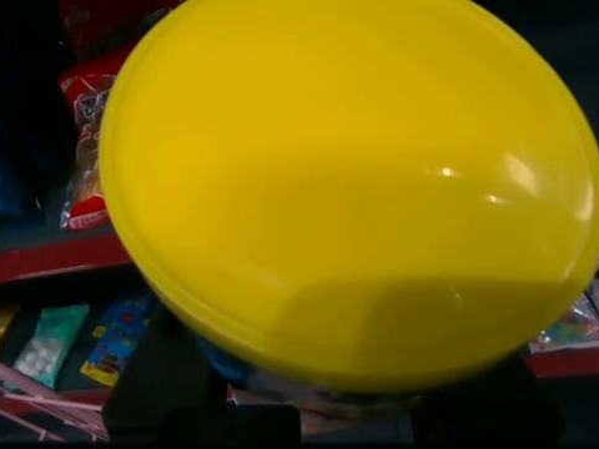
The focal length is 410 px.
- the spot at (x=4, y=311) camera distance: 1011 millimetres
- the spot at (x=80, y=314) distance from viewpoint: 957 millimetres
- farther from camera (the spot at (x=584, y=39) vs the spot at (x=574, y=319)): the spot at (x=574, y=319)
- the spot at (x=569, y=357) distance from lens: 680 millimetres
